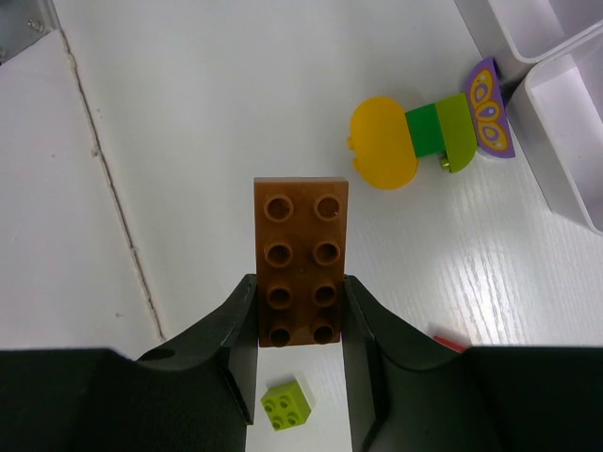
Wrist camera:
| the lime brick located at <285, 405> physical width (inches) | 1.4 |
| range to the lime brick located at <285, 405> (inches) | 12.6 |
